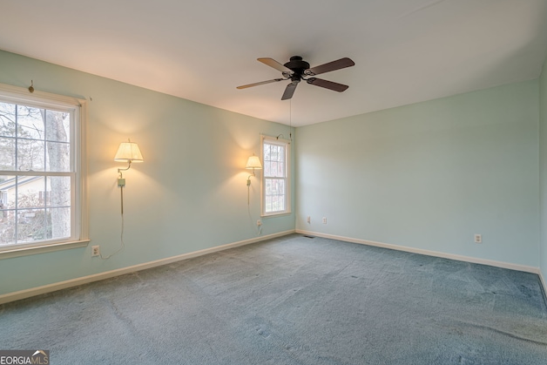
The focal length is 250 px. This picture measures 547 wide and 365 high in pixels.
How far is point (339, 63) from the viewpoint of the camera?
2.17 m

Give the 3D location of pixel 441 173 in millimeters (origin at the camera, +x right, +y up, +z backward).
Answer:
(2639, 138, -3920)

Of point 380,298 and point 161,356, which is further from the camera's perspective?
point 380,298

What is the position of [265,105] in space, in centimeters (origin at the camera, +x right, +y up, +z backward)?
(-14, 130, -421)

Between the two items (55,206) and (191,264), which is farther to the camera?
(191,264)

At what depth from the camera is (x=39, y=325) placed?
6.87ft

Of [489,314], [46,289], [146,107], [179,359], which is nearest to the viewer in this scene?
[179,359]

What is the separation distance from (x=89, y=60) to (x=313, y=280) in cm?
355

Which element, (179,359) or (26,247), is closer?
(179,359)

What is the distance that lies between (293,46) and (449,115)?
114 inches

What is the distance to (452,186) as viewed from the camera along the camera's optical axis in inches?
150

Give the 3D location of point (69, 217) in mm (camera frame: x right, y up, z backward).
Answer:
(-2404, -409, -2915)

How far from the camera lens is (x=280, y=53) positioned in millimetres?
2559

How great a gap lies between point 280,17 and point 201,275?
2965 millimetres

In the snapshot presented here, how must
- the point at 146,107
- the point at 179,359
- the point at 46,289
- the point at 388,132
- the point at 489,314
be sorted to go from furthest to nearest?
the point at 388,132
the point at 146,107
the point at 46,289
the point at 489,314
the point at 179,359

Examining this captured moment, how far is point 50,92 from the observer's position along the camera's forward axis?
273 cm

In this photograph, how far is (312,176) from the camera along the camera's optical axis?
5542mm

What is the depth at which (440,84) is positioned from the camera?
132 inches

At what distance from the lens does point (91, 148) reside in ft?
9.83

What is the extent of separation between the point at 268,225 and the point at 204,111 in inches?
101

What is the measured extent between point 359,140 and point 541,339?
357 cm

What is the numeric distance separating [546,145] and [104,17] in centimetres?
440

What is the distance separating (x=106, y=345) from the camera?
1.84m
